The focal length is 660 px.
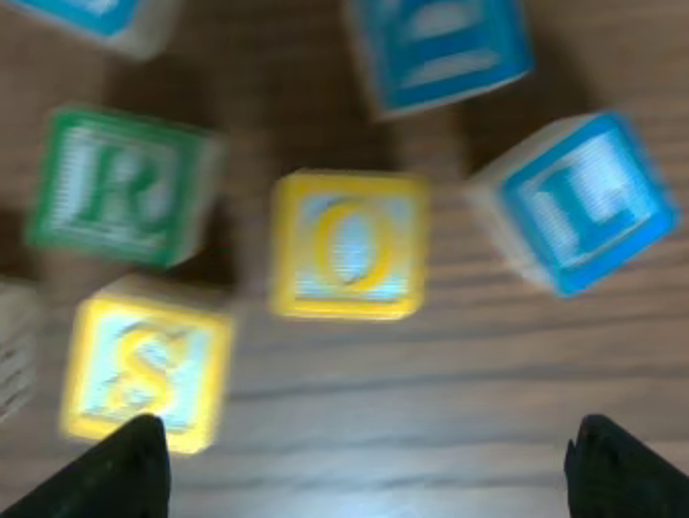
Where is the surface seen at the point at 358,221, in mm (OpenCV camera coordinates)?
(3, -8, 137)

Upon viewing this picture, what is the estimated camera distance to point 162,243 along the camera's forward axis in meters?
0.138

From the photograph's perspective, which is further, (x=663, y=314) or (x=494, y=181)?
(x=663, y=314)

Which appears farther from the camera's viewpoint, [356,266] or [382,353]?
[382,353]

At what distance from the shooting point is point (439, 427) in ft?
0.582

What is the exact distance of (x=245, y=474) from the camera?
0.176 metres

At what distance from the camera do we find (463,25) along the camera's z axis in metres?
0.133

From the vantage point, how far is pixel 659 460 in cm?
7.8

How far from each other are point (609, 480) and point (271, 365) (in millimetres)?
105

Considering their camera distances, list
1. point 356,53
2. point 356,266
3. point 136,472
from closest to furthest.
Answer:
point 136,472 < point 356,266 < point 356,53

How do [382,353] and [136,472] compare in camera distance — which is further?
[382,353]

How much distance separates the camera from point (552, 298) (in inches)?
6.84

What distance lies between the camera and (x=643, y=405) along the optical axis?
179 millimetres

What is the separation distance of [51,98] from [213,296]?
0.207 feet

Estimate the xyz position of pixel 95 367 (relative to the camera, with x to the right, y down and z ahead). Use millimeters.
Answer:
(-52, 22, 139)

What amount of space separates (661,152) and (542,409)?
7.6 cm

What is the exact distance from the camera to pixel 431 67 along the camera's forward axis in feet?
0.440

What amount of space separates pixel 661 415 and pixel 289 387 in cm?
10.2

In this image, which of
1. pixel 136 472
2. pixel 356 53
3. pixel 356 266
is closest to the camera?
pixel 136 472

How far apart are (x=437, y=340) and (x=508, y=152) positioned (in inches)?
2.05

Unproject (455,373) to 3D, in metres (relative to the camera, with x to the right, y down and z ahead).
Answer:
(0.030, 0.030, 0.175)

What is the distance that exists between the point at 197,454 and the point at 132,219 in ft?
0.232

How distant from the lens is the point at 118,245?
0.450 ft
